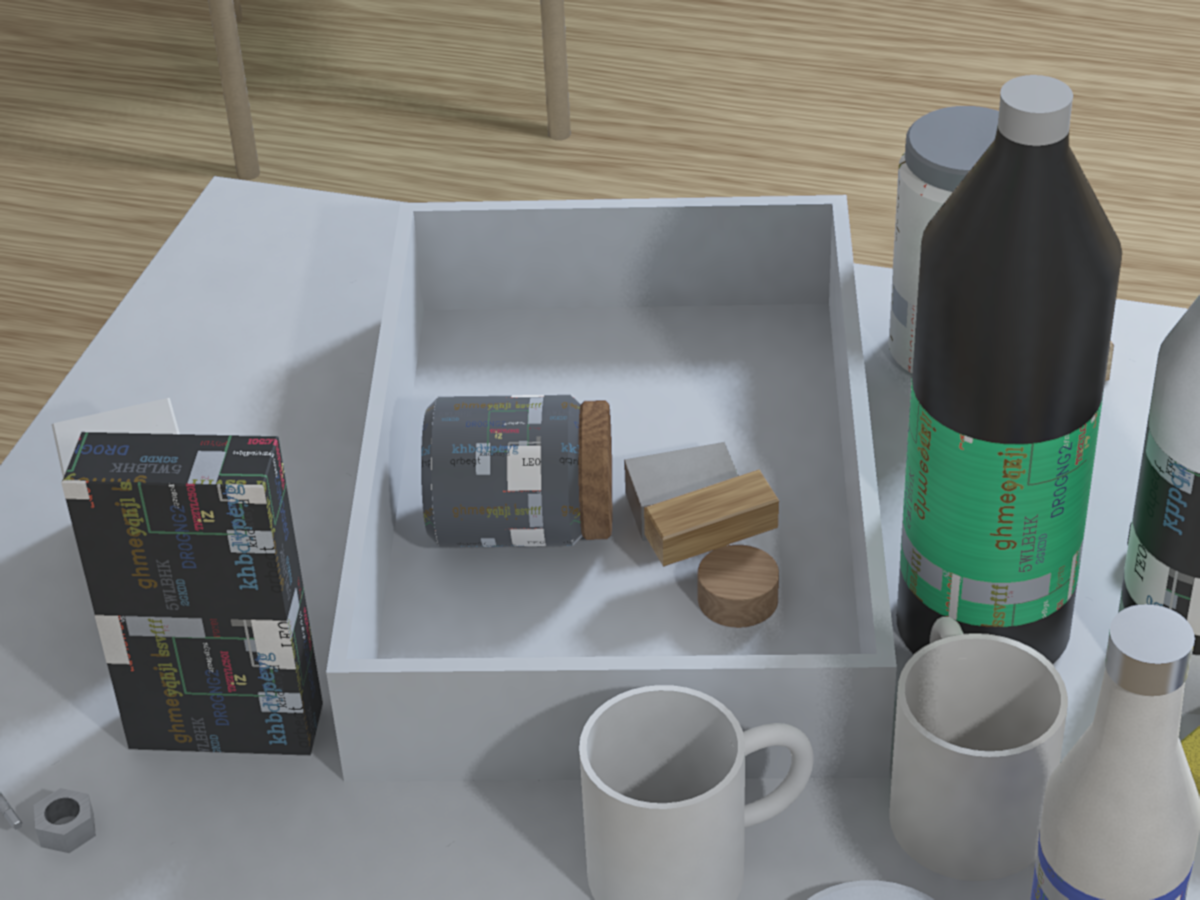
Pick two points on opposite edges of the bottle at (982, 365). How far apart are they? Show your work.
Actual size ≈ 8.5 cm
Edges: (913, 360), (1105, 374)
Size in pixels = √((1105 - 913)² + (374 - 360)²) = 193 px
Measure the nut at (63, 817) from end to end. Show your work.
Actual size ≈ 3.2 cm
Edges: (61, 788), (67, 852)
Size in pixels = √((67 - 61)² + (852 - 788)²) = 64 px
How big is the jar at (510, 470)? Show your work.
Actual size ≈ 9.7 cm
Edges: (421, 472), (612, 469)
Size in pixels = √((612 - 421)² + (472 - 469)²) = 191 px
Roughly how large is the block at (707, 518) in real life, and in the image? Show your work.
Actual size ≈ 7.0 cm
Edges: (647, 539), (776, 496)
Size in pixels = √((776 - 647)² + (539 - 496)²) = 136 px
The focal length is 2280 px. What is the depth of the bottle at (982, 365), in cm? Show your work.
Distance from the camera = focal length · actual size / size in pixels = 2280 · 8.5 / 193 = 100.4 cm
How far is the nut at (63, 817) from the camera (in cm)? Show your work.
Distance from the camera = focal length · actual size / size in pixels = 2280 · 3.2 / 64 = 114.0 cm
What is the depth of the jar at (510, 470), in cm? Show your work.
Distance from the camera = focal length · actual size / size in pixels = 2280 · 9.7 / 191 = 115.8 cm
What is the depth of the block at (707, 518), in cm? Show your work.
Distance from the camera = focal length · actual size / size in pixels = 2280 · 7.0 / 136 = 117.4 cm
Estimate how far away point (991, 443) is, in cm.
102.6
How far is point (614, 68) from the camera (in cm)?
289.9
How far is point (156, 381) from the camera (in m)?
1.334
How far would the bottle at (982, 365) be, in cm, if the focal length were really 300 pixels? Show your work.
Distance from the camera = focal length · actual size / size in pixels = 300 · 8.5 / 193 = 13.2 cm
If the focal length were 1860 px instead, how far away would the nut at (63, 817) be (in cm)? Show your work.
Distance from the camera = focal length · actual size / size in pixels = 1860 · 3.2 / 64 = 93.0 cm
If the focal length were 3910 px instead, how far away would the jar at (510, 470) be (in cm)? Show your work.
Distance from the camera = focal length · actual size / size in pixels = 3910 · 9.7 / 191 = 198.6 cm
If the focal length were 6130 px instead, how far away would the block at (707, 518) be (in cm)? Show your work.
Distance from the camera = focal length · actual size / size in pixels = 6130 · 7.0 / 136 = 315.5 cm
